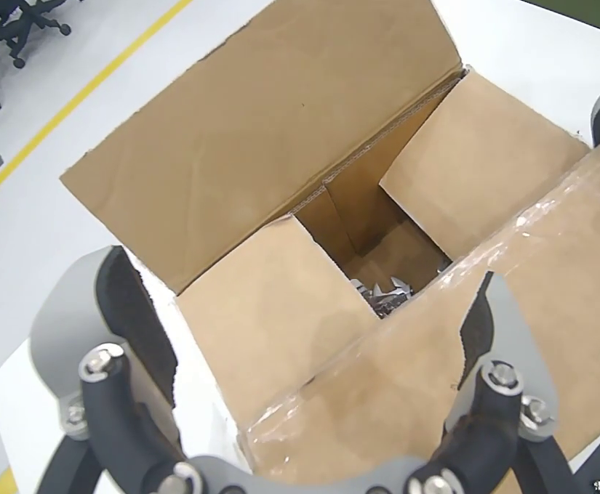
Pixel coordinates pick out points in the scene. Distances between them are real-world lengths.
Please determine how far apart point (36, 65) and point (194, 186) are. 276.4 centimeters
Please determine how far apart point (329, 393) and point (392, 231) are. 24.0 centimeters
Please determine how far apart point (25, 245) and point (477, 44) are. 188.1 centimeters
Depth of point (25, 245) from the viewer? 156.9 centimeters
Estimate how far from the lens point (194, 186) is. 26.8 centimeters
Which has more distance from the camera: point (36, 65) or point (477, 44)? point (36, 65)
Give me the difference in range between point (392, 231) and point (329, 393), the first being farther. 19.6 centimeters
